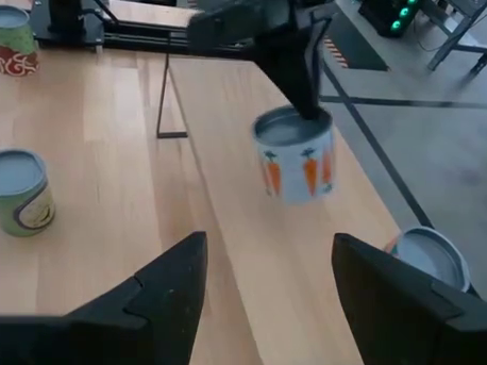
Query: Looking at a see-through print of this image from behind, is the green can at pixel x=11, y=177 to the left or right of the carrot can at pixel x=295, y=139?
Result: right
Query: On a round trip from its current spot to the green can at pixel x=11, y=177 and back, does the gripper's outbound leg head left in the camera view?
Result: yes
